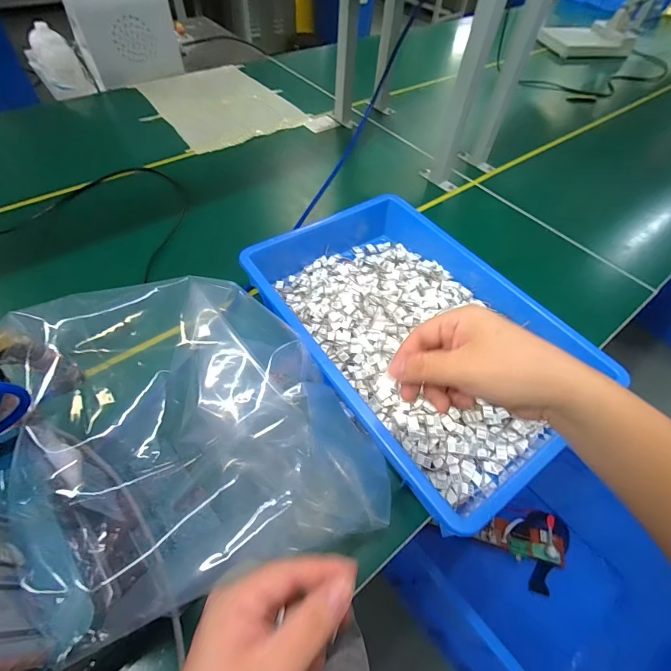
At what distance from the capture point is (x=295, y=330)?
41.9 cm

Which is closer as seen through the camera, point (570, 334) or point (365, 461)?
point (365, 461)

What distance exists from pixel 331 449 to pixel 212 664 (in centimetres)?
22.7

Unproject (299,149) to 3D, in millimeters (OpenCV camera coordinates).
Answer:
(-87, -446, 866)

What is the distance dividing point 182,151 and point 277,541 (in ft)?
2.652

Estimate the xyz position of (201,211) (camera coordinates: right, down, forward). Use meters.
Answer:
(-0.262, -0.242, 0.704)

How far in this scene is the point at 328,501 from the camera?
0.383 metres

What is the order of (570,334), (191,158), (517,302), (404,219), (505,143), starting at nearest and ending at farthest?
(570,334)
(517,302)
(404,219)
(191,158)
(505,143)

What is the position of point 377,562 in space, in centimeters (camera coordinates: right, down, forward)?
(4.3, 23.1, 36.7)

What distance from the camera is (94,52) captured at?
2.958 ft

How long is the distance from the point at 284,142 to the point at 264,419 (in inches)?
28.78

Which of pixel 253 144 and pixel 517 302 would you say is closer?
pixel 517 302

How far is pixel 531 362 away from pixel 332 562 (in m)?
0.184

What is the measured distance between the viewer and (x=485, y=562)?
821 mm

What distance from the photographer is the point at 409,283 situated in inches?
21.81

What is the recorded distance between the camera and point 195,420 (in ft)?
1.217

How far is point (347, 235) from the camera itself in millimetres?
620

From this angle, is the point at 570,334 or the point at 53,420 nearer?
the point at 53,420

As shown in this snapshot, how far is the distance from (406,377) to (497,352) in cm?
6.9

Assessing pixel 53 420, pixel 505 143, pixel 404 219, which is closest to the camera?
pixel 53 420

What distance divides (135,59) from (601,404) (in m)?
1.262

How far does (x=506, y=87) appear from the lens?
0.691 m

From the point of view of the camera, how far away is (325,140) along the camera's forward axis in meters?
0.889
